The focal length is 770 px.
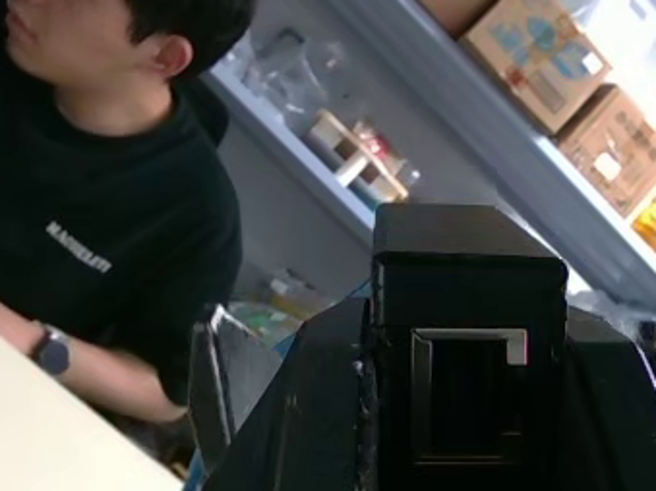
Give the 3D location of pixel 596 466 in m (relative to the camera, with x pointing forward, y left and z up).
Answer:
(0.066, -0.024, -0.020)

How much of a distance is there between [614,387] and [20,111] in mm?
861

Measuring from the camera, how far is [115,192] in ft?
2.881

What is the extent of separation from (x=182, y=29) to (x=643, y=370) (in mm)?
770

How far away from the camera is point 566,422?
0.251 ft

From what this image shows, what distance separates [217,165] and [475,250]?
90.8 cm

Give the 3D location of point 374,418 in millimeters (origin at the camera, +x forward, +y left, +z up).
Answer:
(77, -5, -18)

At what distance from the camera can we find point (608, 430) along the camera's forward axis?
67mm

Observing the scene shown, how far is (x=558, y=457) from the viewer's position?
7.8 centimetres

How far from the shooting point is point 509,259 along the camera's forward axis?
0.265 feet

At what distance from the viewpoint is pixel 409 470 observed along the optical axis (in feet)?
0.263

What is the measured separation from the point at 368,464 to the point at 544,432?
2.1 cm

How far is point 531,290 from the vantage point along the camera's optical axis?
8.1cm

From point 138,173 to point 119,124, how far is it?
58 millimetres

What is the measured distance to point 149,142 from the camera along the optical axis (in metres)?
0.895

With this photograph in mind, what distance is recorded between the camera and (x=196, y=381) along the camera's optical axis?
0.113 m

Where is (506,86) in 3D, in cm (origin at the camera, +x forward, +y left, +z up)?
(164.5, -38.8, 34.8)

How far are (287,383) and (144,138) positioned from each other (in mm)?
852
